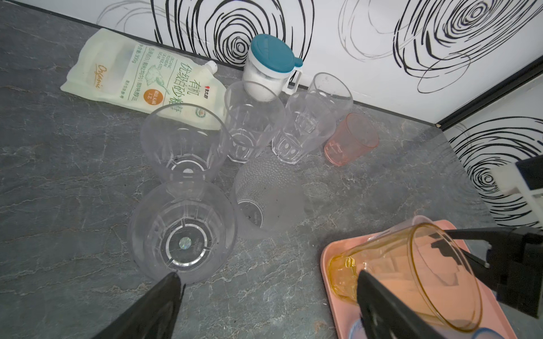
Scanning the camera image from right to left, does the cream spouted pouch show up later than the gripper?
yes
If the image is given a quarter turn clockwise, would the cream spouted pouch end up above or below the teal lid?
above
